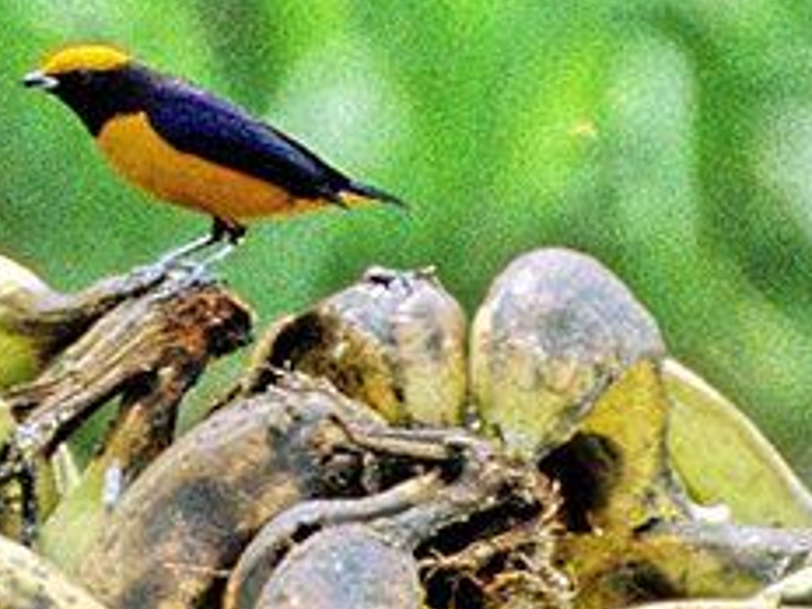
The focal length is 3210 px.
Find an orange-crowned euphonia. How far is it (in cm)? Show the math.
Position in the image: (194, 145)
Edges: (33, 71), (404, 204)
Size in the image = √((404 − 33)² + (204 − 71)²) = 394 px
Real size ≈ 11.2 cm
Depth = focal length × real size / size in the image = 3210 × 11.2 / 394 = 91.2 cm
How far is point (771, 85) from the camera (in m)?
1.21
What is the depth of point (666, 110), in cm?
118.7
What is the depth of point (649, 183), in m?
1.16
